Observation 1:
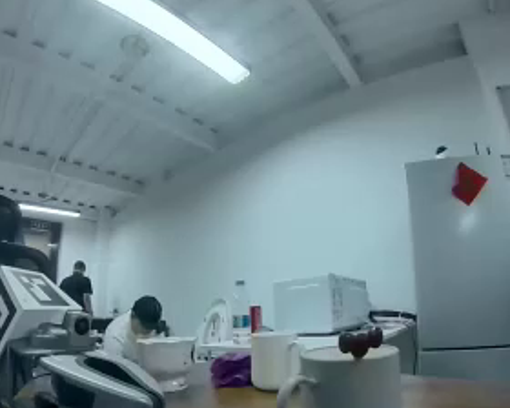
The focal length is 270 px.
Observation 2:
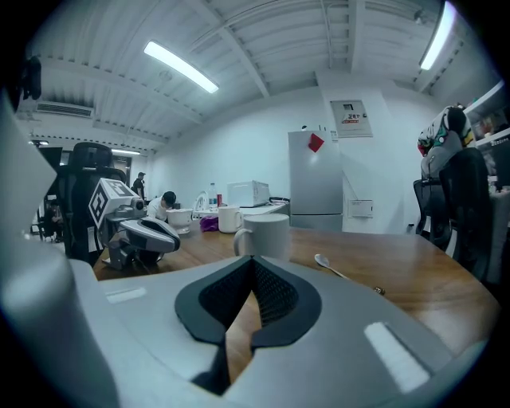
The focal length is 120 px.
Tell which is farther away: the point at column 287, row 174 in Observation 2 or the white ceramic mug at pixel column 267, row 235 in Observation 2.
the point at column 287, row 174 in Observation 2
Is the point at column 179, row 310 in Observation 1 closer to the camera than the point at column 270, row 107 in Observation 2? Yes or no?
no
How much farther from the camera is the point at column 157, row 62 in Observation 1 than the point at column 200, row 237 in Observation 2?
1.99 m
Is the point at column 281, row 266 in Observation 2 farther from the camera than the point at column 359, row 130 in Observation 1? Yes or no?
no
